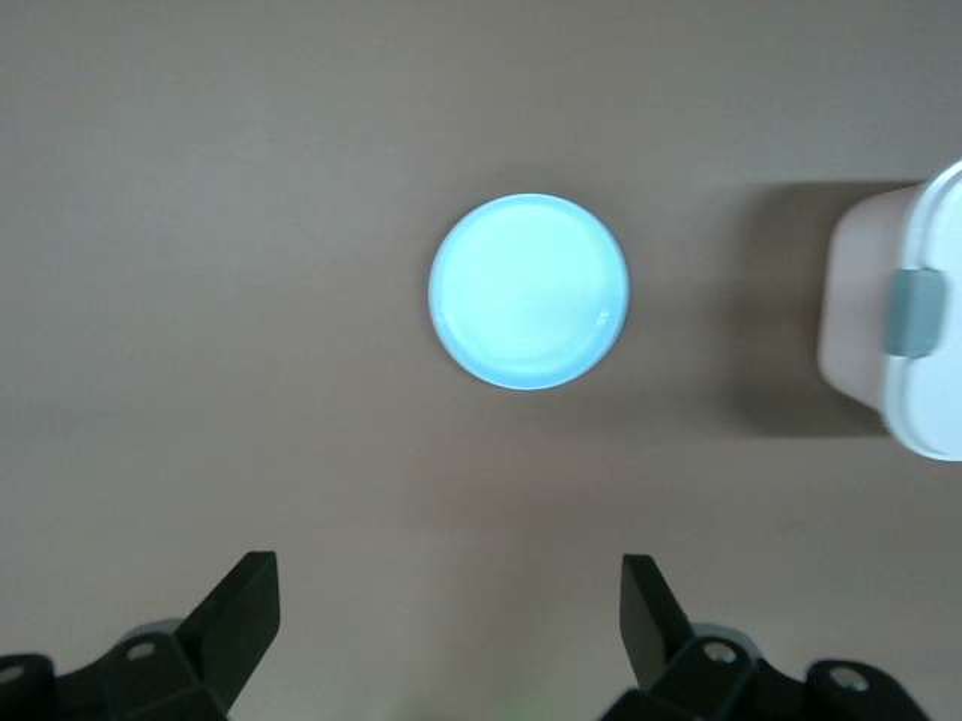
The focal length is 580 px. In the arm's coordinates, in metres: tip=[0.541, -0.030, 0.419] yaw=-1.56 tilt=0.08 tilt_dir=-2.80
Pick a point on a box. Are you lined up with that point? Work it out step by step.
Box: at (917, 377)
Going straight down, the gripper lands at: (463, 361)
Gap right in the image ≈ 0.347 m
Gap up in the image ≈ 0.001 m
Image right, in the arm's axes = (cos(yaw), sin(yaw)) = (cos(-1.56), sin(-1.56)) = (0.011, -1.000)
Image up, in the arm's axes = (-sin(yaw), cos(yaw)) = (1.000, 0.011)
Move = gap right × image right + gap up × image up = 0.347 × (0.011, -1.000) + 0.001 × (1.000, 0.011) = (0.005, -0.347) m
New position = tip + move = (0.541, -0.030) + (0.005, -0.347) = (0.546, -0.377) m
Distance to move = √(0.005² + (-0.347)²) = 0.347 m
Lined up (within 0.02 m)? 0.347 ≥ 0.02, so no
